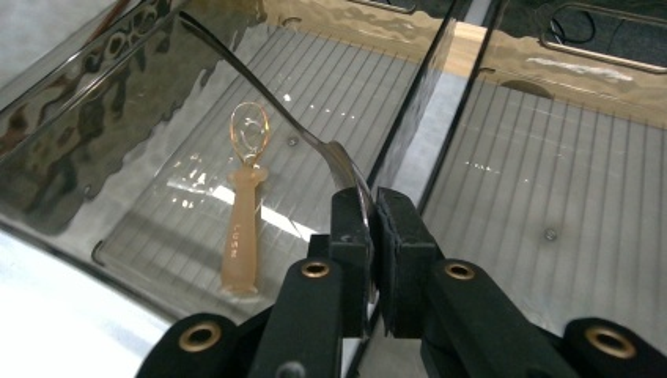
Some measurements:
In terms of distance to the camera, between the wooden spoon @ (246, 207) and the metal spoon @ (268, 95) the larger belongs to the metal spoon.
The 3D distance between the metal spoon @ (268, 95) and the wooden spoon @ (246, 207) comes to 0.10 metres.
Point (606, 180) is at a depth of 0.22 metres.
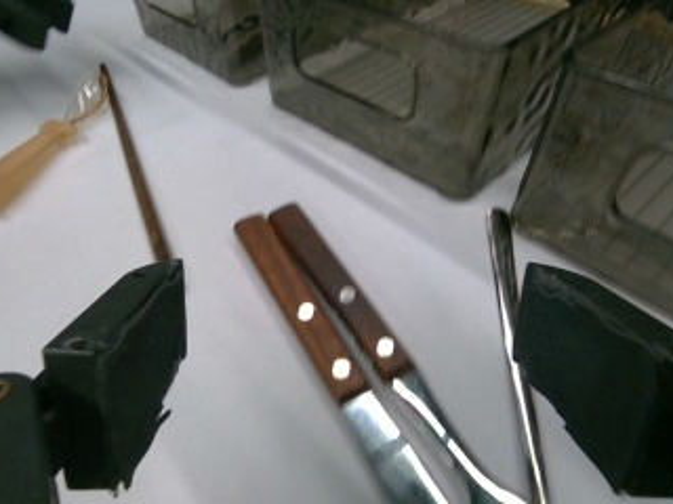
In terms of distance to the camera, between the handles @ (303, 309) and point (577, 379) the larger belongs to the handles @ (303, 309).
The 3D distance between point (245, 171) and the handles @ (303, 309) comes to 0.11 metres.
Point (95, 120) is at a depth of 0.29 metres.
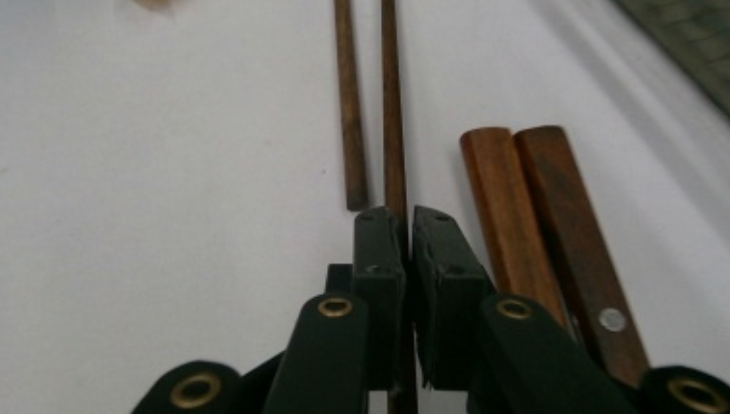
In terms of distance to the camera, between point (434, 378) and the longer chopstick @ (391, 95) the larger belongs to the longer chopstick @ (391, 95).
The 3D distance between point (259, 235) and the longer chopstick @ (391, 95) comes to 0.07 metres.
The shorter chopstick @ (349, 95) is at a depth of 0.15 metres.
